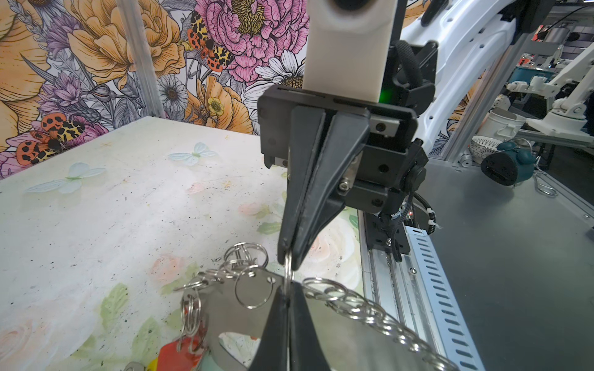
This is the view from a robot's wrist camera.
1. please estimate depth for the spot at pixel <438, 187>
Approx. 52.2 cm
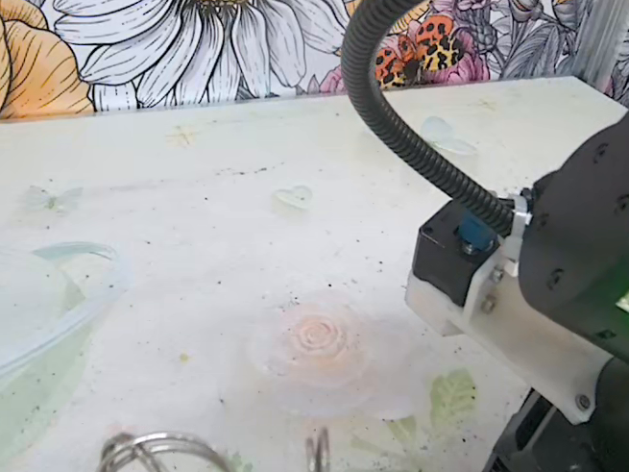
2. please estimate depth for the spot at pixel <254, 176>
Approx. 57.8 cm
